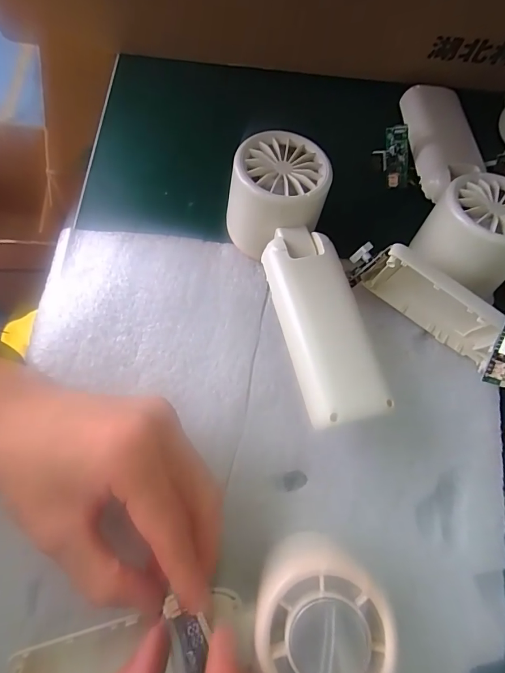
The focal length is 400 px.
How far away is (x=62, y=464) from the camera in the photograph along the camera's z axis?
15.7cm

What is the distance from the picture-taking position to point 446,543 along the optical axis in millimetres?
212

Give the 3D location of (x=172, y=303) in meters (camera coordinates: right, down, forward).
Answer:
(-0.049, -0.020, 0.242)

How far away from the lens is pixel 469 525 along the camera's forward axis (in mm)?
214

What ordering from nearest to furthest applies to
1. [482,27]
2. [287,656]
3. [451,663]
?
1. [287,656]
2. [451,663]
3. [482,27]

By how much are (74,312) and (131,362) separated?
0.049 meters

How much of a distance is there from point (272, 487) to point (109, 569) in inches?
3.57

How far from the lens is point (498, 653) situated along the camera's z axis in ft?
0.652

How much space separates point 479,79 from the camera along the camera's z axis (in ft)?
0.950

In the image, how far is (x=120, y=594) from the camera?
16.2cm

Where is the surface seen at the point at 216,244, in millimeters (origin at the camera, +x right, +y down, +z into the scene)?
(-23, -60, 255)

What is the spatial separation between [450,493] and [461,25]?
28.6cm

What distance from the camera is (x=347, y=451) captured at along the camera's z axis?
224mm

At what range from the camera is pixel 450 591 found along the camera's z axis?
206mm

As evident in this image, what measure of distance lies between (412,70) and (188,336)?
9.92 inches

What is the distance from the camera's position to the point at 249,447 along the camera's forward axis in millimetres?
223

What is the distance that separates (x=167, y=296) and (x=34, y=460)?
11.7 cm

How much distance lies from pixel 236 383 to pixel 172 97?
0.219 metres

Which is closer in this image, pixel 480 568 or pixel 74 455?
pixel 74 455

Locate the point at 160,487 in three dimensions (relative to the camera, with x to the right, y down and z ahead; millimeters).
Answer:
(-37, 61, 160)

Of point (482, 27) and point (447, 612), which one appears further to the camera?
point (482, 27)

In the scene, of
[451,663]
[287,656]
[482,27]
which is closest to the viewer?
[287,656]

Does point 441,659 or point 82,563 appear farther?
point 441,659
